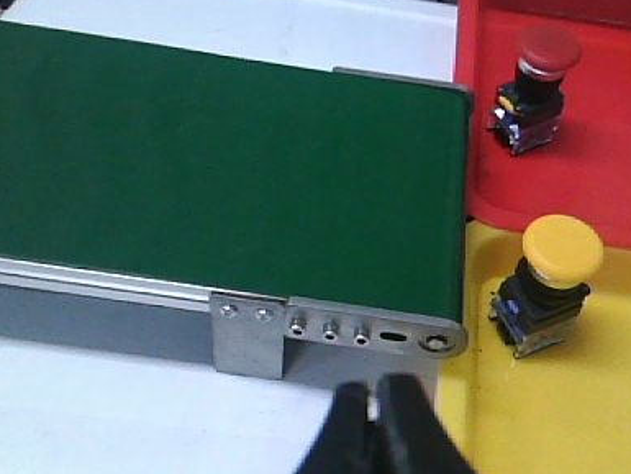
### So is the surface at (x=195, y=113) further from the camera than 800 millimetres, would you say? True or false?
False

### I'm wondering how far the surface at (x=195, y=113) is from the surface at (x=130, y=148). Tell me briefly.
It's about 38 millimetres.

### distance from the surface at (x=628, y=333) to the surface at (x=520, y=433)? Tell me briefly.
It's about 89 millimetres.

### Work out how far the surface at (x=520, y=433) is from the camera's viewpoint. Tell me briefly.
I'd say 391 millimetres.

